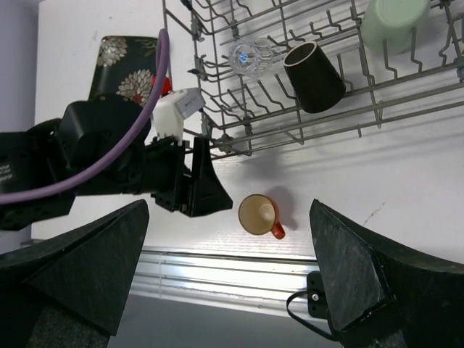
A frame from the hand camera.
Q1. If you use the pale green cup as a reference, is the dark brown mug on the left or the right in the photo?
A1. Left.

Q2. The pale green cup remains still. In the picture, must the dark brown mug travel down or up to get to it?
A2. Up.

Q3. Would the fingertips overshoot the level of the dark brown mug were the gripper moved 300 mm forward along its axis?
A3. Yes.

